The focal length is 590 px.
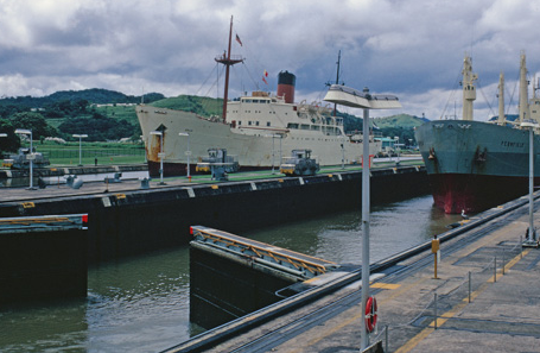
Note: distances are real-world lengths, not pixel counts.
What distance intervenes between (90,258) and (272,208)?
763 inches

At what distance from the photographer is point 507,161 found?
5252 centimetres

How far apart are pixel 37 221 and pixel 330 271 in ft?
40.4

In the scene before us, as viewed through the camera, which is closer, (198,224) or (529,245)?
(529,245)

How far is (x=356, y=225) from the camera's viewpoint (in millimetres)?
48059

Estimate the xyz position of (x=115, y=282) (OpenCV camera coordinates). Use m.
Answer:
(-7.14, 4.88, 27.76)

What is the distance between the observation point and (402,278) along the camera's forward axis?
1850 centimetres

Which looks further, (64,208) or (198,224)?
(198,224)

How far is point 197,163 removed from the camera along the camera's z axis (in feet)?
198

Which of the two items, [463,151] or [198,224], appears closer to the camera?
[198,224]

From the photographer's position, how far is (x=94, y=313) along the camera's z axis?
22.5 metres

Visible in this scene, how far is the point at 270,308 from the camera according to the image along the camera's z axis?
14766 millimetres

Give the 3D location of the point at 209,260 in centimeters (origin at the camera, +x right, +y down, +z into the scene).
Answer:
(-227, 317, 2246)

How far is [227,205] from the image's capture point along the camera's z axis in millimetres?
44076

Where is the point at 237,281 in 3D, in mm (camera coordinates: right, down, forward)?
(-1107, 3632, 20780)

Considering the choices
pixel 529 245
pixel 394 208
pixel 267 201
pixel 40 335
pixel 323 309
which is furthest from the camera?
pixel 394 208

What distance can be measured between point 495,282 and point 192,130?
50.0m

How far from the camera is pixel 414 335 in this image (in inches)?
506

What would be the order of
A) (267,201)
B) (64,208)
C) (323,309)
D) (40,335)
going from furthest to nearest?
(267,201), (64,208), (40,335), (323,309)

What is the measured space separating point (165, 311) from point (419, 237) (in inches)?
864

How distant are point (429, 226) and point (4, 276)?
3173 cm

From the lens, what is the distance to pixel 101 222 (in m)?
34.2

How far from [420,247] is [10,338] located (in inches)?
586
